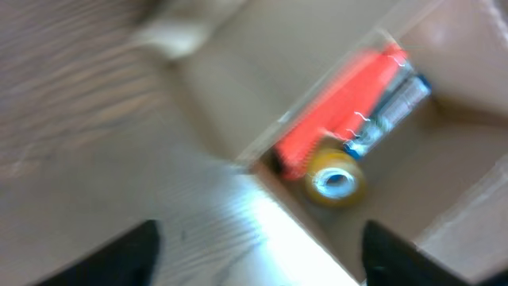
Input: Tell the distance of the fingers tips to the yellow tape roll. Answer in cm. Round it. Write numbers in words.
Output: Twenty centimetres
